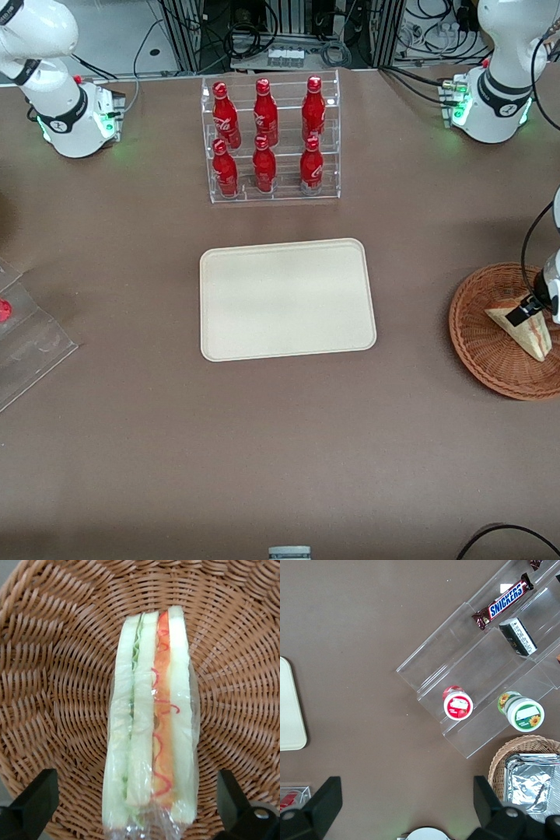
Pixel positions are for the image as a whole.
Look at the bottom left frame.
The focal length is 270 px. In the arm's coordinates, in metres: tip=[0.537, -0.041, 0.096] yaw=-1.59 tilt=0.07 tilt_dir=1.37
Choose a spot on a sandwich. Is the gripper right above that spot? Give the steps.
Sandwich: at (151, 719)
Spot straight below the gripper: (139, 773)
Offset right in the image ≈ 0.008 m
Offset up in the image ≈ 0.035 m
Image right, in the arm's axes = (cos(yaw), sin(yaw)) = (cos(-1.59), sin(-1.59)) = (-0.019, -1.000)
Image up, in the arm's axes = (-sin(yaw), cos(yaw)) = (1.000, -0.019)
Move = offset right × image right + offset up × image up = 0.008 × (-0.019, -1.000) + 0.035 × (1.000, -0.019) = (0.035, -0.009) m
New position = tip + move = (0.537, -0.041) + (0.035, -0.009) = (0.572, -0.050) m
Distance to move = √(0.035² + (-0.009)²) = 0.036 m
Lined up (within 0.02 m)? 0.036 ≥ 0.02, so no
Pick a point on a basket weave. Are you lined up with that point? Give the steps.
Basket weave: at (269, 655)
Spot straight below the gripper: (139, 773)
Offset right in the image ≈ 0.100 m
Offset up in the image ≈ 0.068 m
Image right, in the arm's axes = (cos(yaw), sin(yaw)) = (cos(-1.59), sin(-1.59)) = (-0.019, -1.000)
Image up, in the arm's axes = (-sin(yaw), cos(yaw)) = (1.000, -0.019)
Move = offset right × image right + offset up × image up = 0.100 × (-0.019, -1.000) + 0.068 × (1.000, -0.019) = (0.066, -0.101) m
New position = tip + move = (0.537, -0.041) + (0.066, -0.101) = (0.603, -0.142) m
Distance to move = √(0.066² + (-0.101)²) = 0.121 m
Lined up (within 0.02 m)? 0.121 ≥ 0.02, so no
